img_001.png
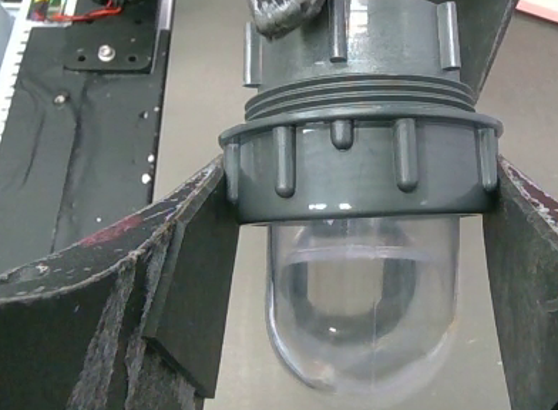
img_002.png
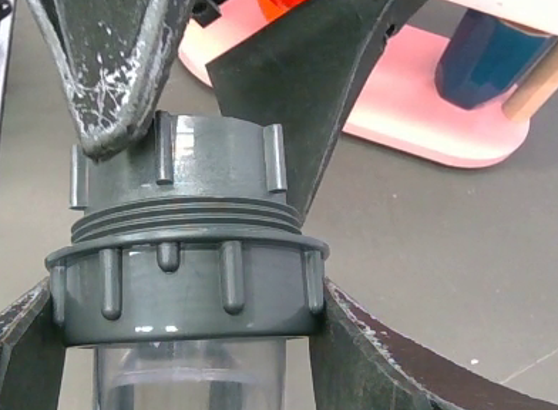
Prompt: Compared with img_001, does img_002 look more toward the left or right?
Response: right

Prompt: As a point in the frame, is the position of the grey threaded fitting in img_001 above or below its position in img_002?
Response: above

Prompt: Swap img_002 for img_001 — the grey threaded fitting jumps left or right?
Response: right

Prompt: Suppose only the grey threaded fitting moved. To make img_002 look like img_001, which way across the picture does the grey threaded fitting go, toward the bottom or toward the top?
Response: toward the top

